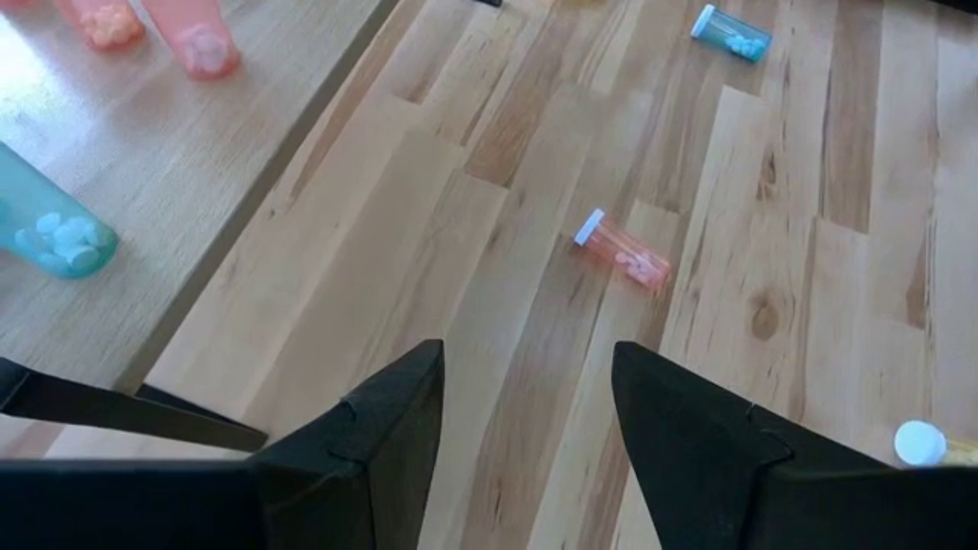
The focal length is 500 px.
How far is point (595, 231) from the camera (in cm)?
33.2
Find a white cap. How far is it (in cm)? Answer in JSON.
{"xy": [919, 442], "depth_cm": 29.3}
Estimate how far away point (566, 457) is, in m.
0.286
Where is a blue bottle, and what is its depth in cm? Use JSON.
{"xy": [52, 231], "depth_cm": 15.3}
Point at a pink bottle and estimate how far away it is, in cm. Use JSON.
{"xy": [599, 237], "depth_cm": 33.7}
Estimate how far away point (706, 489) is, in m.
0.071
